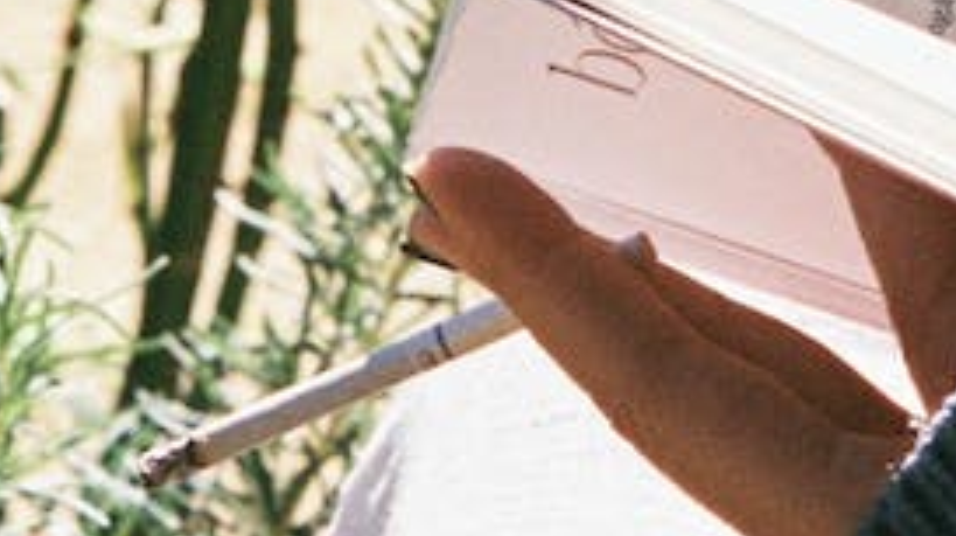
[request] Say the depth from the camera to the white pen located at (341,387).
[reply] 0.930m
